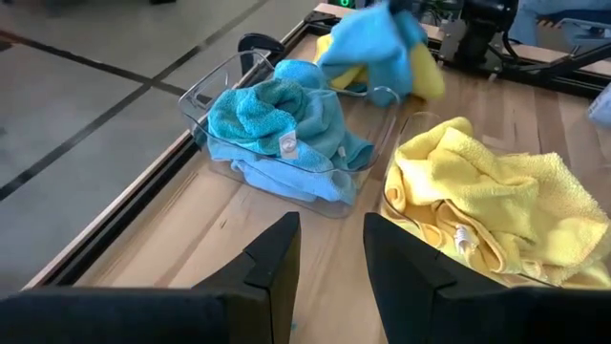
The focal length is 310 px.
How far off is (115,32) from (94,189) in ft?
5.434

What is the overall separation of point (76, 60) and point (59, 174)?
1133 mm

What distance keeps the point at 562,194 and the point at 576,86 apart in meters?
0.428

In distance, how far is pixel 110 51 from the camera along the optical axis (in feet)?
7.417

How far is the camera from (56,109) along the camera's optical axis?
1.829 metres

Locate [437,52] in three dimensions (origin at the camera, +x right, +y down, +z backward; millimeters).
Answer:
(284, -268, -672)

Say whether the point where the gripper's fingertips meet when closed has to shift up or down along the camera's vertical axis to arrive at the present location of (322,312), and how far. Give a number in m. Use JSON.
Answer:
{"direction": "down", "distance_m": 0.127}

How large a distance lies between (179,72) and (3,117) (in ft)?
3.330

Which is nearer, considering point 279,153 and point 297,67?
point 279,153

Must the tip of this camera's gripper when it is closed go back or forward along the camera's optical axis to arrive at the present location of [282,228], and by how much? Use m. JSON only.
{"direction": "back", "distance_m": 0.020}

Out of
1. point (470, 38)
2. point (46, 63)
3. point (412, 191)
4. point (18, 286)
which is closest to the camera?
point (412, 191)

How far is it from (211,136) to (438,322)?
15.61 inches

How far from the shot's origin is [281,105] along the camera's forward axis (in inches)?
15.32

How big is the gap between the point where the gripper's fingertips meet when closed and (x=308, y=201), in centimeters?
29.8

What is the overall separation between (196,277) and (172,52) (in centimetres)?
234.1

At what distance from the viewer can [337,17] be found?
764 millimetres

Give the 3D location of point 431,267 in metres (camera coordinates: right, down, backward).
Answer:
(0.027, 0.020, -0.067)

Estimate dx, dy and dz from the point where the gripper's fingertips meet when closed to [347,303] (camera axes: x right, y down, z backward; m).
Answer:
(0.033, 0.121, -0.226)

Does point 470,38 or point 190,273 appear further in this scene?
point 470,38

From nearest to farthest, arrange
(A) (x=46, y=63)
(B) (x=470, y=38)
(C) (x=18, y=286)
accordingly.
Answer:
1. (B) (x=470, y=38)
2. (C) (x=18, y=286)
3. (A) (x=46, y=63)

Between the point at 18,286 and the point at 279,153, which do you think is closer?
the point at 279,153

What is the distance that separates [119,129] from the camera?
1727mm

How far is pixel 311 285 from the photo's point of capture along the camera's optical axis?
347mm

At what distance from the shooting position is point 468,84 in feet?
2.041

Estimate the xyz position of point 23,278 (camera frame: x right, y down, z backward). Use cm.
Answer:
(-107.2, 39.0, -115.4)

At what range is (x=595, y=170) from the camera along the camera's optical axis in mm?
474

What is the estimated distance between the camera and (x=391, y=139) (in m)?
0.513
